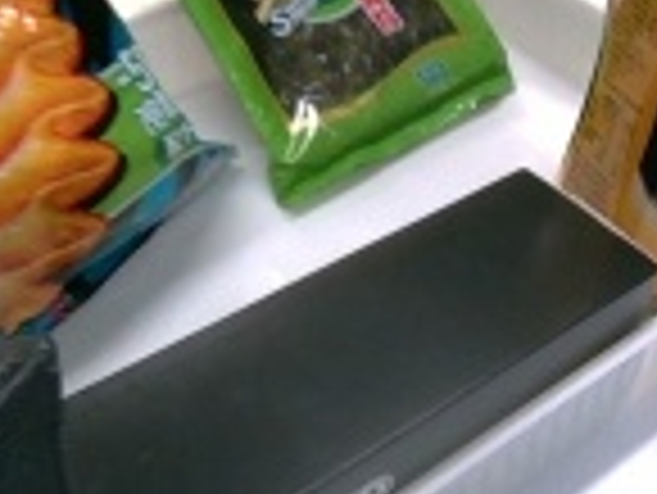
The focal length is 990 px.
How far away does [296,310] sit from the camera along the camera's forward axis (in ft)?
0.758

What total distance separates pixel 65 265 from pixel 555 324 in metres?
0.124

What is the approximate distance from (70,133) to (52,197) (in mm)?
17

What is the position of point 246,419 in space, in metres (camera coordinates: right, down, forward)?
(-0.017, 0.037, 0.210)

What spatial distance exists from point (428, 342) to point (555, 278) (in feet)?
0.124

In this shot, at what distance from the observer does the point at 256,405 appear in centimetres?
21.2

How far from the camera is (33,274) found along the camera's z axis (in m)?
0.250

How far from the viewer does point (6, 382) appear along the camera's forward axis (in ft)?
0.277

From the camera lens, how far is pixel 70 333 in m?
0.286

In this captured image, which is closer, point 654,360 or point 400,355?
point 400,355

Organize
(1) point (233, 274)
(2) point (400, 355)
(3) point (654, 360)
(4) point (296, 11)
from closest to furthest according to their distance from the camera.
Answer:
(2) point (400, 355), (3) point (654, 360), (1) point (233, 274), (4) point (296, 11)

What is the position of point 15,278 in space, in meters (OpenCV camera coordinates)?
(-0.075, 0.008, 0.244)

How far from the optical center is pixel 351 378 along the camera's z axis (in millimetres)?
217

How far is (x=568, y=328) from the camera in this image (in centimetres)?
22.6

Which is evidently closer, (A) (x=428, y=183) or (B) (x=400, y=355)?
(B) (x=400, y=355)

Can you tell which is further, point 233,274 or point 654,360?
point 233,274

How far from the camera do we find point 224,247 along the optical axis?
313 mm

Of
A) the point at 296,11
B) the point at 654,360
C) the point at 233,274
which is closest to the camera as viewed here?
the point at 654,360

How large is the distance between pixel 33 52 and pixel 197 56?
11.8cm

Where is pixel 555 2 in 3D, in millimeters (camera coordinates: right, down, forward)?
(87, -93, 374)

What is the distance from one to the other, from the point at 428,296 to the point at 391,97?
5.05 inches

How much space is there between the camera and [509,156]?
349mm

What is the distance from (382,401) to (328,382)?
0.042 feet
